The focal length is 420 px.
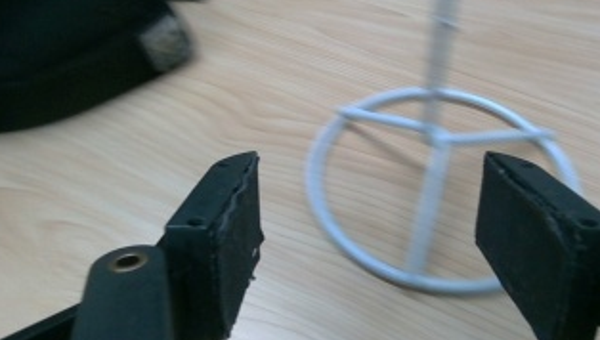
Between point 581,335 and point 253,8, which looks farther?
point 253,8

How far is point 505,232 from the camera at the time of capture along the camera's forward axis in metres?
0.09

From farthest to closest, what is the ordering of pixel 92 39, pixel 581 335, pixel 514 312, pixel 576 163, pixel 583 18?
pixel 583 18, pixel 92 39, pixel 576 163, pixel 514 312, pixel 581 335

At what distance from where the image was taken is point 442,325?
0.16 metres

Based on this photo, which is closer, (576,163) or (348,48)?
(576,163)

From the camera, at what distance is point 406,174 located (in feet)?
0.71

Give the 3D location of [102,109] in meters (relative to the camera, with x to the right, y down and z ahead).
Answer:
(-0.130, -0.040, 0.284)

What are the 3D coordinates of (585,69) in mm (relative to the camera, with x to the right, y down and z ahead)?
(193, -68, 262)

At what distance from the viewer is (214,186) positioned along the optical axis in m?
0.09

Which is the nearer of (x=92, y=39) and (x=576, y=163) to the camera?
(x=576, y=163)

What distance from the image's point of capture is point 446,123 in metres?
0.24

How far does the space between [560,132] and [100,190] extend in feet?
0.85

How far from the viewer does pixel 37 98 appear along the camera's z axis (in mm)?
270

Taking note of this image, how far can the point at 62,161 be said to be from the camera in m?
0.25

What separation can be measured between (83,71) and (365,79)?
0.18 meters

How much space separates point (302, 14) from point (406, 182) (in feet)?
0.66

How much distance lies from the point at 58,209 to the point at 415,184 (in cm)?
18.7

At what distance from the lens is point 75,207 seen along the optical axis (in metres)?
0.23

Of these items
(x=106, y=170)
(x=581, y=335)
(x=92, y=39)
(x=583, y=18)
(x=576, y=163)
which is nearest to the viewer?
(x=581, y=335)

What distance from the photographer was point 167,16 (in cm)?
29.3

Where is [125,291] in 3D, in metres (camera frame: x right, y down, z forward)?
(-0.025, 0.017, 0.062)

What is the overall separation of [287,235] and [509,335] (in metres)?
0.10

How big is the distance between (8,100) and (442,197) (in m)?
0.26
